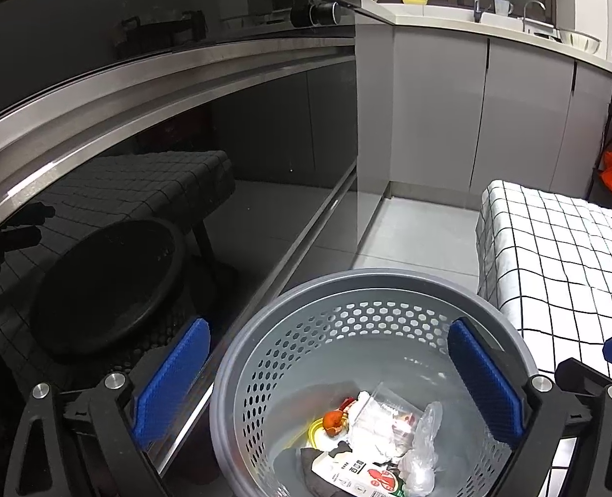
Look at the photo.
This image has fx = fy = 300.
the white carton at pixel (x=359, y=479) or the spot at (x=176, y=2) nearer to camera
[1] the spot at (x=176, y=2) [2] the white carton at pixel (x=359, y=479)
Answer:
[1]
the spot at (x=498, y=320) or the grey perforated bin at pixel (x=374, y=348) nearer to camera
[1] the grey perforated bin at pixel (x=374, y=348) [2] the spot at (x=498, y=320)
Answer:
[2]
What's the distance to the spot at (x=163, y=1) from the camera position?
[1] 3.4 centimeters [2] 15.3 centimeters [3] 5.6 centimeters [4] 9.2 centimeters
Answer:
[2]
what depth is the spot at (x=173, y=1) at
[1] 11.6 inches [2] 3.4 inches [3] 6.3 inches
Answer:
[3]
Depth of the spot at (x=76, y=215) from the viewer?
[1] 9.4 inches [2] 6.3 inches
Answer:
[2]
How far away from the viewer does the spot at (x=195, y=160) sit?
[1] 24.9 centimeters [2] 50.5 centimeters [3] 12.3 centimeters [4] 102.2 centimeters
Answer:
[1]
